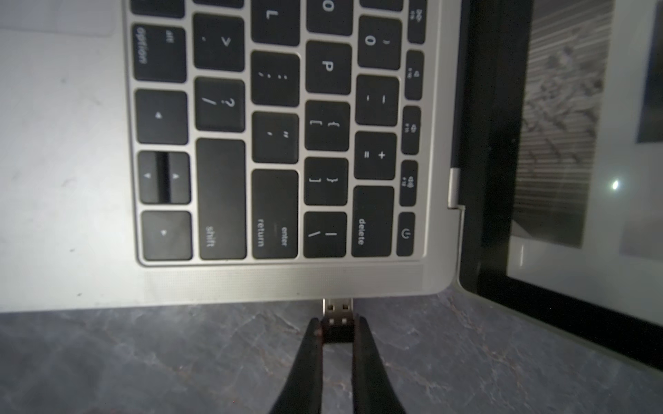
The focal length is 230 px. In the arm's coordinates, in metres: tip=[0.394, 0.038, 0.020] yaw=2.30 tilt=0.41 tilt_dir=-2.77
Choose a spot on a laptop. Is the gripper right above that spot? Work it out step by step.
Laptop: at (247, 150)
Where the gripper would land: (334, 332)
Error right in the image ≈ -0.032 m
Error up in the image ≈ 0.068 m
Image right, in the arm's axes = (cos(yaw), sin(yaw)) = (cos(2.30), sin(2.30)) = (-0.666, 0.746)
Image up, in the arm's axes = (-sin(yaw), cos(yaw)) = (-0.746, -0.666)
Move = error right * image right + error up * image up = -0.032 * (-0.666, 0.746) + 0.068 * (-0.746, -0.666) = (-0.029, -0.069) m
Target = tip + move = (0.394, 0.038) + (-0.029, -0.069) = (0.365, -0.031) m
Distance to move = sqrt((-0.029)^2 + (-0.069)^2) = 0.075 m
Lined up (within 0.02 m)? 0.075 >= 0.02, so no
